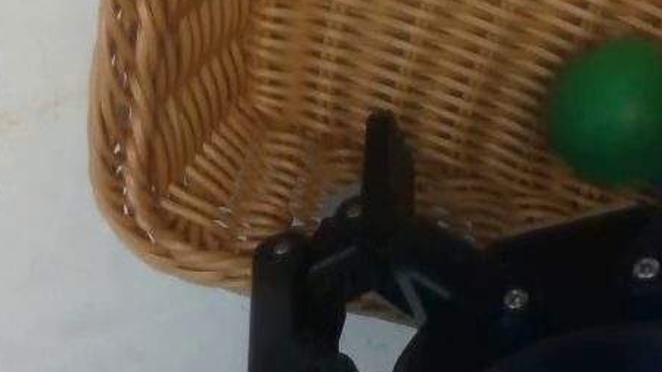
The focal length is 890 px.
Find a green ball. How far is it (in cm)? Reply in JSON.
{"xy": [619, 115], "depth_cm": 26.0}
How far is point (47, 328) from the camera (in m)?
0.354
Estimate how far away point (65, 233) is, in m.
0.331
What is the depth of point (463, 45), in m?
0.285
